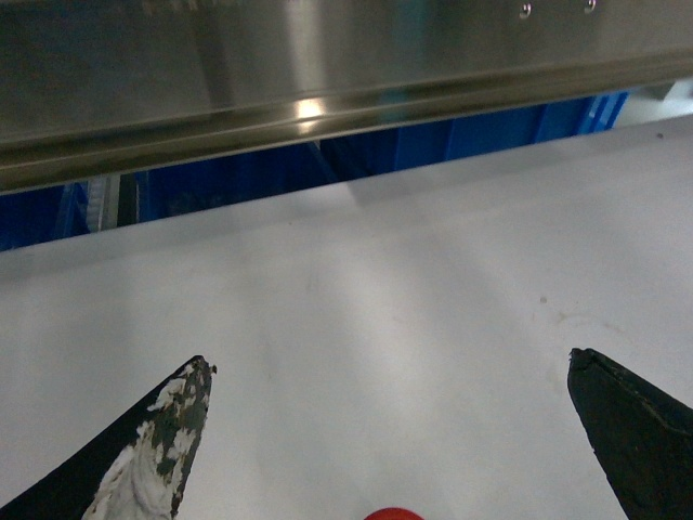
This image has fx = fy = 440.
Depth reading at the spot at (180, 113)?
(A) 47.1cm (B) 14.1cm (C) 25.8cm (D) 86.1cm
C
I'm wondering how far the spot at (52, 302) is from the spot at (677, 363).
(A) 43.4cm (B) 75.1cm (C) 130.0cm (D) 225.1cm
A
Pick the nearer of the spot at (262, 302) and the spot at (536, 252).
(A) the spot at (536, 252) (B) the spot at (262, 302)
B
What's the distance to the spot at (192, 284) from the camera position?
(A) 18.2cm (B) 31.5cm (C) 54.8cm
B
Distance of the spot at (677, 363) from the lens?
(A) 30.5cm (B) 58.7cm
A
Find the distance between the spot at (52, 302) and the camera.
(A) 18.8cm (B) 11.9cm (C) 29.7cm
C
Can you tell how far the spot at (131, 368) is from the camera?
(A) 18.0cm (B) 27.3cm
B
